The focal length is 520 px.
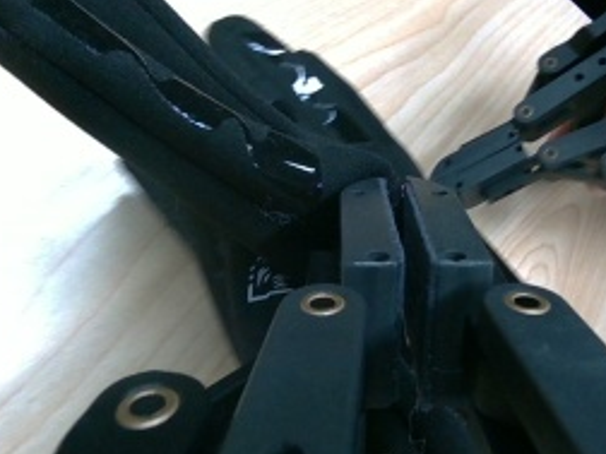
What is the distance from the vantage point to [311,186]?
114 mm

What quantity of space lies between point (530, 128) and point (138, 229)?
0.502 ft

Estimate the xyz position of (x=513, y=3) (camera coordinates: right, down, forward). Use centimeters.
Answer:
(14.0, -14.9, 33.5)

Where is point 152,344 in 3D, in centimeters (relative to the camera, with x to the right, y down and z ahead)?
(-4.4, 3.5, 16.0)

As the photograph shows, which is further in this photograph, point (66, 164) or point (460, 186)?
point (460, 186)

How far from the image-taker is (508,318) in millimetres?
69

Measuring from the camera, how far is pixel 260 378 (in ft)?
0.201

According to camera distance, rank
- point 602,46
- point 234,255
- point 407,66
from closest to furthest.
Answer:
point 234,255, point 602,46, point 407,66

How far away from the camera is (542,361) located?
6.0 centimetres

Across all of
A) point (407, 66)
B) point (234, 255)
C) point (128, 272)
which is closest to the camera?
point (234, 255)

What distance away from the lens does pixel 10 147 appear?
0.573 ft

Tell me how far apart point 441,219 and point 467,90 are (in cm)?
20.3

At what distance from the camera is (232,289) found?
0.486 feet

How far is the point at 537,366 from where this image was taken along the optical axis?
0.060 metres

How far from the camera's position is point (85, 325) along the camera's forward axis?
157 mm

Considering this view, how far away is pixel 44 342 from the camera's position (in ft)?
0.498

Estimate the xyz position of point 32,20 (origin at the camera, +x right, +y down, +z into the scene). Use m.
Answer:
(-0.044, -0.034, 0.091)

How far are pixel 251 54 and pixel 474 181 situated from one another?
10.1 cm

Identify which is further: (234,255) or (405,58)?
(405,58)

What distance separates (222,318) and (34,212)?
6.5cm

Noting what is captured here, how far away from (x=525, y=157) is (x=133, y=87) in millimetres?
152

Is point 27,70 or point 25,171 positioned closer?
point 27,70

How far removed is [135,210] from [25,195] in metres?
0.032
